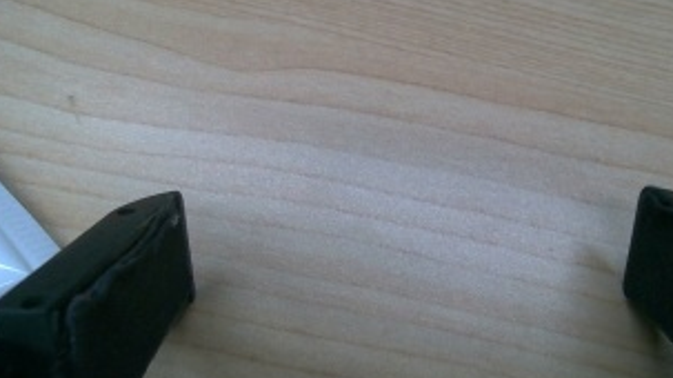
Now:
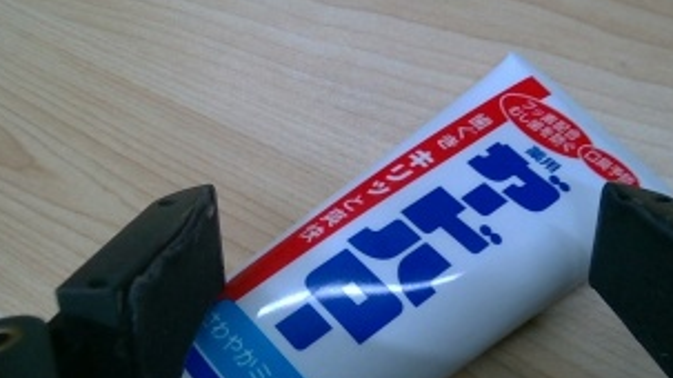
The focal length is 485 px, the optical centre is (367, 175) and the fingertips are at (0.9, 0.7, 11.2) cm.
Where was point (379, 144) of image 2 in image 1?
out of view
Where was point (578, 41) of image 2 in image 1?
[30, 75]
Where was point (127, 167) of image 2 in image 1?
out of view
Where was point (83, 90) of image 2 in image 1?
out of view
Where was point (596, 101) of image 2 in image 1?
[25, 144]
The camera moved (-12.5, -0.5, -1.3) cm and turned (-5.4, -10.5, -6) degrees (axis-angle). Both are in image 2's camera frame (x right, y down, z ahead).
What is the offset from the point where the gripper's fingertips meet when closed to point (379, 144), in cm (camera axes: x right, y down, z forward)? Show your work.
Same point in image 1: out of view, so can't triangulate
Depth ≈ 14.3 cm
Right of the camera = (x - centre x) × depth / focal length = (379 - 367) × 14.3 / 485 = 0.4 cm
Down from the camera = (y - centre y) × depth / focal length = (144 - 175) × 14.3 / 485 = -0.9 cm
Offset = (right, down, depth) - fingertips = (0.4, -0.9, 14.3) - (0.9, 0.7, 11.2) = (-0.5, -1.6, 3.1) cm
If I closed now, would that point be between the fingertips? no
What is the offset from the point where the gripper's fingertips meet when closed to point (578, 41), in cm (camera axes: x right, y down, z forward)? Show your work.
Same point in image 1: (30, 75)
Lens distortion: small
Corrected for the turn = (30, 75) rotated by (5.4, 10.5, 6) degrees = (155, 11)
Shift in x = 155 - 578 = -423 px
Pixels from centre = 155 - 367 = -212 px
Depth = (focal length × move right - pixels from centre × move ahead) / shift = (485 × (-12.5) - (-212) × (-1.3)) / (-423) = (-6062.5 - 275.6) / (-423) = -6338.1 / (-423) = 15.0 cm
Right of the camera = (x - centre x) × depth / focal length = (578 - 367) × 15.0 / 485 = 6.5 cm
Down from the camera = (y - centre y) × depth / focal length = (41 - 175) × 15.0 / 485 = -4.1 cm
Offset = (right, down, depth) - fingertips = (6.5, -4.1, 15.0) - (0.9, 0.7, 11.2) = (5.6, -4.8, 3.8) cm
If I closed now, would that point be between the fingertips? no
